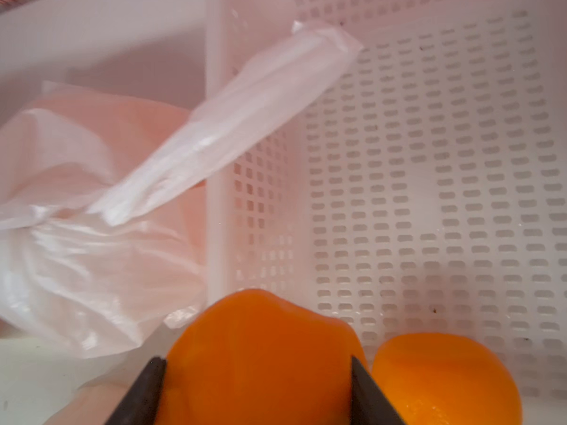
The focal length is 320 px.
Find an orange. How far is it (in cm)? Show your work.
Location: (256, 397)
Endpoints: (165, 376), (349, 411)
Apparent span = sqrt((349 - 165)**2 + (411 - 376)**2) = 187 px
Real span ~ 4.8 cm
Distance from the camera = focal length * real span / apparent span = 320 * 4.8 / 187 = 8.2 cm
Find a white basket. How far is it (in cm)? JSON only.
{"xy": [486, 193], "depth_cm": 23.4}
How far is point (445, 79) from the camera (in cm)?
25.5
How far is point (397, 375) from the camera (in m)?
0.179
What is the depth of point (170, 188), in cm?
16.4
